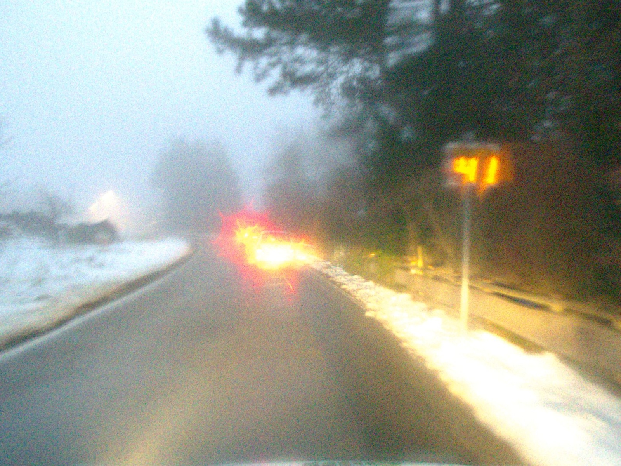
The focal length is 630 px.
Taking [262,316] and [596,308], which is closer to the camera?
[596,308]

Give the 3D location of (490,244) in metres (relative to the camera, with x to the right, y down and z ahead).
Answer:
(3.14, 0.20, 10.91)

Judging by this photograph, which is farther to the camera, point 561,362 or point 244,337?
point 244,337

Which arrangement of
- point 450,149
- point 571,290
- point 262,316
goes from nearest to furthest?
point 571,290 < point 450,149 < point 262,316

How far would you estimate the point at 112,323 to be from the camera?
33.4 ft

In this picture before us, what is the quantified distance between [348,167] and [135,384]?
14.4 meters

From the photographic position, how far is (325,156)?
70.6 feet

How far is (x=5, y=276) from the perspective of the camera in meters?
18.3

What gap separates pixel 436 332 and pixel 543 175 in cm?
276

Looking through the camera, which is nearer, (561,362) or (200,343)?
(561,362)

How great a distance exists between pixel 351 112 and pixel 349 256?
529 centimetres

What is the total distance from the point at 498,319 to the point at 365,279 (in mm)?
10674

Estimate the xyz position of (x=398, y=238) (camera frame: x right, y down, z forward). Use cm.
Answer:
(220, 12, 1552)

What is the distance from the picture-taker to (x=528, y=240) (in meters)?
7.48

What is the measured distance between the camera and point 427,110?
35.9 feet

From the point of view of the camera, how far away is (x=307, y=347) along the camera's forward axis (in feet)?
27.1

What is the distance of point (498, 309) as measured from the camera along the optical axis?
28.6 feet

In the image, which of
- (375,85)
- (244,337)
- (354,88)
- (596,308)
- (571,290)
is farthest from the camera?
(354,88)

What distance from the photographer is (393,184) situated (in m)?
12.8

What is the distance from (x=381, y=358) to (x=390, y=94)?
367 inches

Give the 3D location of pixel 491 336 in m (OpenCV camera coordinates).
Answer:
(2.45, 1.33, 8.48)

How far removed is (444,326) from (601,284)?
3390 millimetres

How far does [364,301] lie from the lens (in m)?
13.8
